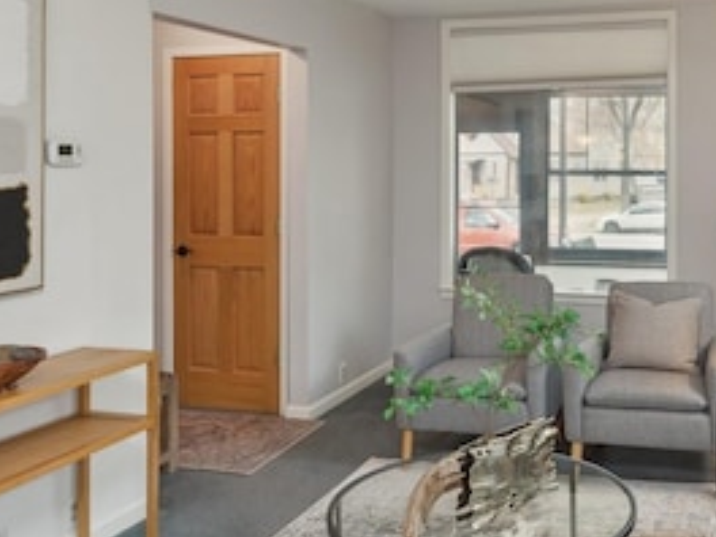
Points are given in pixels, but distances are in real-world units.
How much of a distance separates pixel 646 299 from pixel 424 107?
2181 mm

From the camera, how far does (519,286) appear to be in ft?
14.6

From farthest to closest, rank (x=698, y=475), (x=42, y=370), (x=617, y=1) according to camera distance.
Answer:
(x=617, y=1)
(x=698, y=475)
(x=42, y=370)

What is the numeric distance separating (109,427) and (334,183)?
7.34ft

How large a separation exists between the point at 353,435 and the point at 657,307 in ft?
5.67

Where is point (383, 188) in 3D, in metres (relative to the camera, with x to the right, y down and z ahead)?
(0.19, -0.54, 5.69)

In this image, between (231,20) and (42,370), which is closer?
(42,370)

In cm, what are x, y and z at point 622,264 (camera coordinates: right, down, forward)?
(169, -2, 521)

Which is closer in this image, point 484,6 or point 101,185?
point 101,185

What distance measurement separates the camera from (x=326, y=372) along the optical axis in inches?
202

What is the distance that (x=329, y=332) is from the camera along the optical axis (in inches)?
202

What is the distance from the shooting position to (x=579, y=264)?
17.5 ft

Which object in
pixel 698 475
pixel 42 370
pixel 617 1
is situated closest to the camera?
pixel 42 370

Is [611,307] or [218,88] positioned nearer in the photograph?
[611,307]

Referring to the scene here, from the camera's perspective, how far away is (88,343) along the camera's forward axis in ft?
11.5

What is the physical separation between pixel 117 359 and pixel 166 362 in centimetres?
165

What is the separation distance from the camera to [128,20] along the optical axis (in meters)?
3.53

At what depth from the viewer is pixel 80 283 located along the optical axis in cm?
343

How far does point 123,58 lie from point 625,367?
262cm

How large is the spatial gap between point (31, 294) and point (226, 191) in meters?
2.03

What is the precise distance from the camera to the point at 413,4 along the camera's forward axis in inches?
201

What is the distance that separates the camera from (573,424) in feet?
12.5

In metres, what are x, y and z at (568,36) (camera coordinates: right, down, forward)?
(1.33, -1.47, 5.13)
